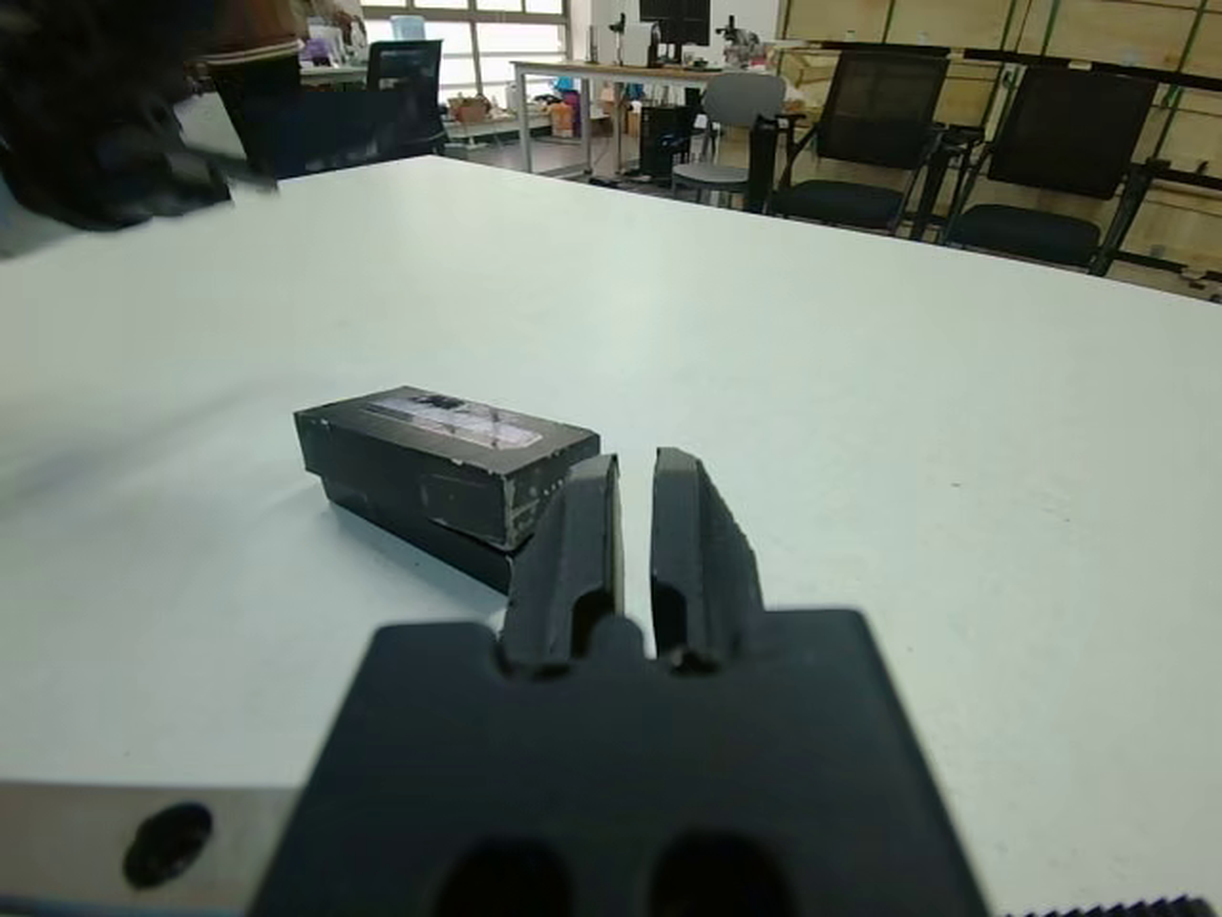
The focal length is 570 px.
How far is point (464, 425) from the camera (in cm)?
21.4
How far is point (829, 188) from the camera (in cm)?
207.2
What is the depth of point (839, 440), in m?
0.290
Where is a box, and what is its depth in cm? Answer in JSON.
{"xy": [455, 476], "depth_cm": 19.1}
